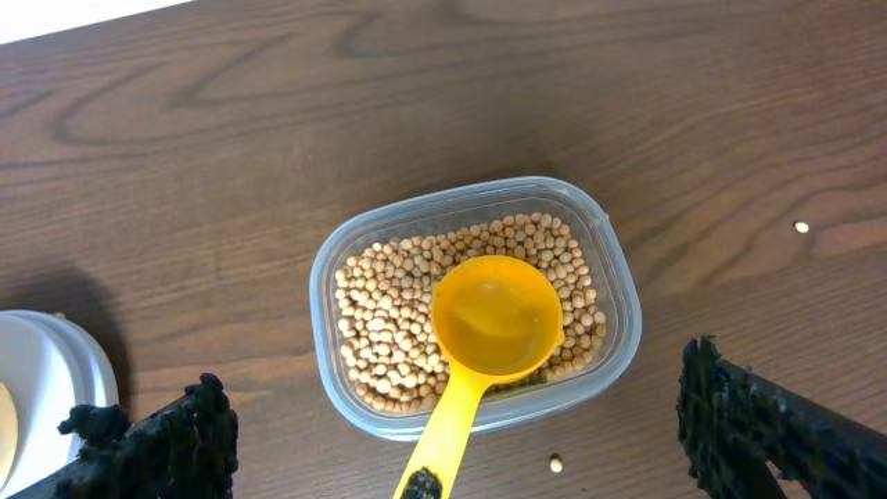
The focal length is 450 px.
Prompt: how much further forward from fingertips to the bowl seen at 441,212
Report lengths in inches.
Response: Something like 6.3 in.

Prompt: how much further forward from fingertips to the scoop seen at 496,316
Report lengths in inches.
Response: Something like 4.9 in.

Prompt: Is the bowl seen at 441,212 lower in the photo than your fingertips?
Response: No.

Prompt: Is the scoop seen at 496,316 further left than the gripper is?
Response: no

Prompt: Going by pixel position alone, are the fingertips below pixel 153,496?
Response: No.

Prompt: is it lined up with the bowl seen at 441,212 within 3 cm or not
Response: yes

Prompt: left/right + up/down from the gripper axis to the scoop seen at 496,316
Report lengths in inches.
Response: It's 1.1 in right and 2.3 in down in the gripper's frame.

